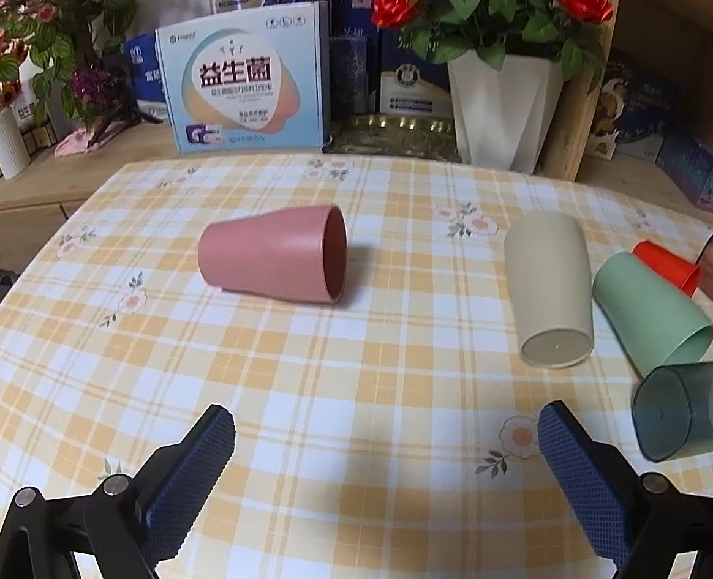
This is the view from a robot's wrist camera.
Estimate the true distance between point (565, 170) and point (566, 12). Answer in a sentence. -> The vector from point (565, 170) to point (566, 12) has a length of 22.6 centimeters.
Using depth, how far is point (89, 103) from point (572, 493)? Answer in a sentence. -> The segment joining point (89, 103) and point (572, 493) has a length of 106.6 centimeters.
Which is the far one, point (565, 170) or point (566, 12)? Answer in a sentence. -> Out of point (565, 170) and point (566, 12), the one further from the camera is point (565, 170).
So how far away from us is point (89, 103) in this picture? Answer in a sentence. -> The picture puts point (89, 103) at a depth of 67.0 centimeters.
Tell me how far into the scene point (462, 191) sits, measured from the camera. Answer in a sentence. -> The camera is separated from point (462, 191) by 41.6 centimeters.
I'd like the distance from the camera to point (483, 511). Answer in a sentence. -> Along the camera's viewing axis, point (483, 511) is 17.5 centimeters out.
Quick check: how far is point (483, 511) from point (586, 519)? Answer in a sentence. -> Taking depth into account, point (483, 511) and point (586, 519) are 12.9 centimeters apart.
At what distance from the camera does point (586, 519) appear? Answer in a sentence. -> The range from the camera to point (586, 519) is 6.7 centimeters.
